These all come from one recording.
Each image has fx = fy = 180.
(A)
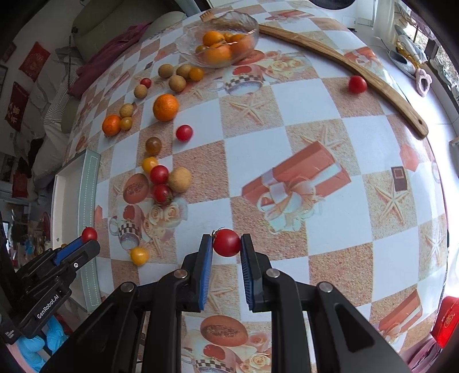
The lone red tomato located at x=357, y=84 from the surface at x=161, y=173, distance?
About 24.5 centimeters
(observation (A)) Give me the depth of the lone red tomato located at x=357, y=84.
About 12.4 centimeters
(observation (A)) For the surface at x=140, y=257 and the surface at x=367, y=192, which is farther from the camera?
The surface at x=140, y=257
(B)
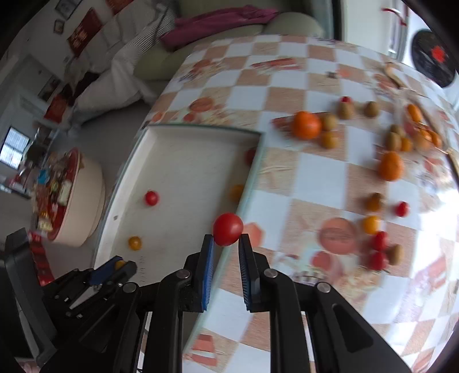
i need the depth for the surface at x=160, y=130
About 27.1 centimeters
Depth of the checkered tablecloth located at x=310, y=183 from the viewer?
About 19.2 centimeters
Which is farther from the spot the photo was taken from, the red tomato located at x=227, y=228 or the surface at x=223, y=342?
The surface at x=223, y=342
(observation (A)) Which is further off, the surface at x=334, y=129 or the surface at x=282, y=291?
The surface at x=334, y=129
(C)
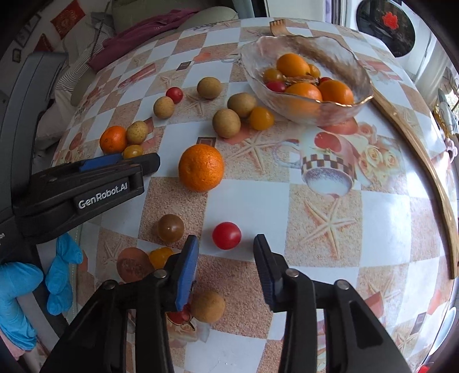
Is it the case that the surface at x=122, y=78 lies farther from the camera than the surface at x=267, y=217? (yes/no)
Yes
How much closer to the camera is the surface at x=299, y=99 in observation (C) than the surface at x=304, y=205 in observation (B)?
8.9 centimeters
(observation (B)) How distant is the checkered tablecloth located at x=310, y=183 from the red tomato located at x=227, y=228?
About 13.1 centimeters
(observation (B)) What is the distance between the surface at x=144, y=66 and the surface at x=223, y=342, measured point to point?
About 110.6 centimeters
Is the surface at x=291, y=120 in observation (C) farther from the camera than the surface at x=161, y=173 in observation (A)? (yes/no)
No
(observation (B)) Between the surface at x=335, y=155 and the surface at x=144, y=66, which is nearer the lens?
The surface at x=335, y=155
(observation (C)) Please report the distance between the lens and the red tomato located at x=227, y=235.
About 11.7 centimeters
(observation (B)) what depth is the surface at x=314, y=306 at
About 5.7 centimeters
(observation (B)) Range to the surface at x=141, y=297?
About 6.4 centimeters
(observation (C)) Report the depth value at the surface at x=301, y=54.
About 14.4 centimeters
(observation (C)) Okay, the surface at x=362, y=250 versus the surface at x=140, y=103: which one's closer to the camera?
The surface at x=362, y=250
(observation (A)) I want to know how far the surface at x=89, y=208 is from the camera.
About 23.2 centimeters
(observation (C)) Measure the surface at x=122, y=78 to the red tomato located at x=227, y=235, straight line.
About 38.4 centimeters
